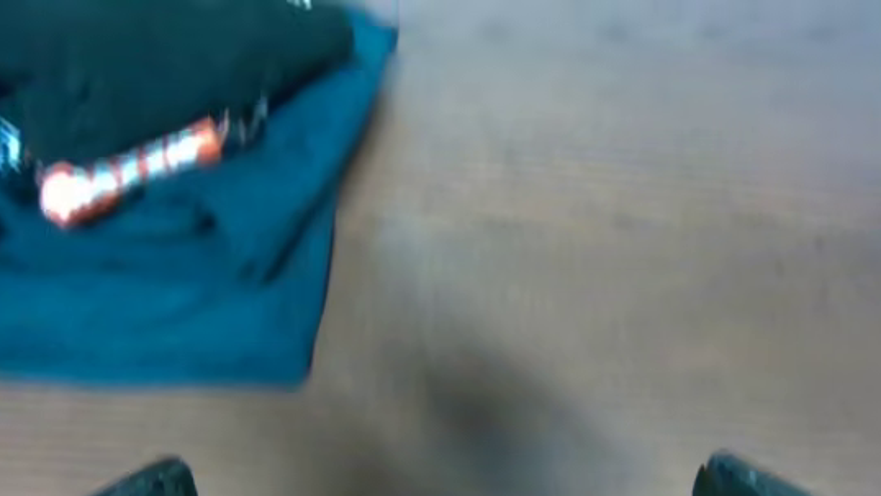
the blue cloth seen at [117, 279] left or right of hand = Left.
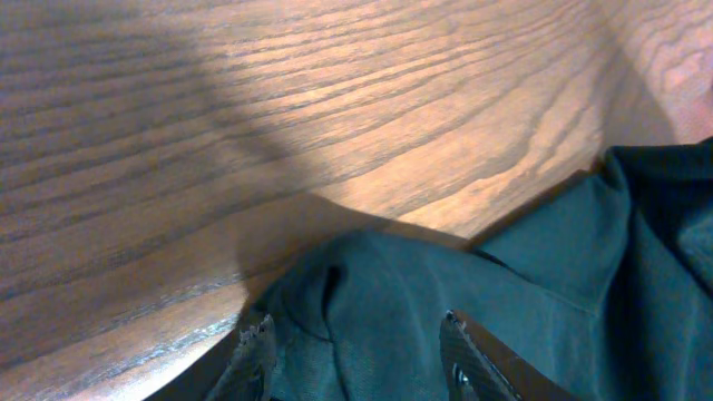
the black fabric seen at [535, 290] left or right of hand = Right.
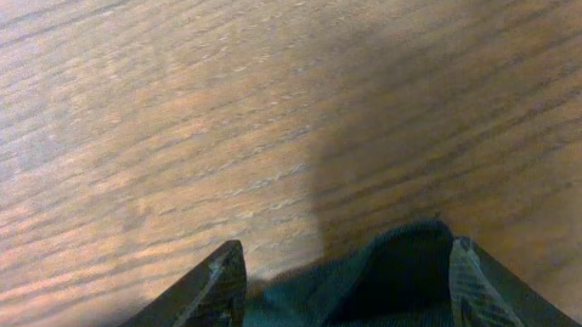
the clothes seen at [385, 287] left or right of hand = Right.
